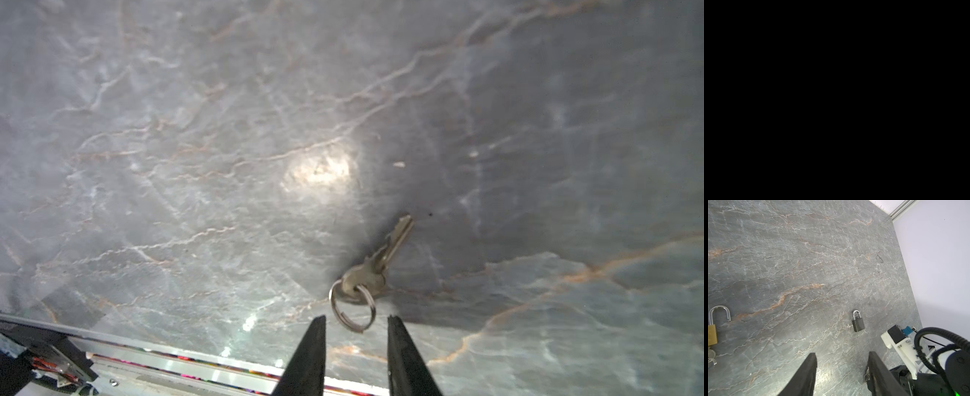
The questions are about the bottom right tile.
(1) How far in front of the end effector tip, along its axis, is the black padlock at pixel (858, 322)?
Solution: 17 centimeters.
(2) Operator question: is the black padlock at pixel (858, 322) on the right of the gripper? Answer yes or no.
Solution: Yes.
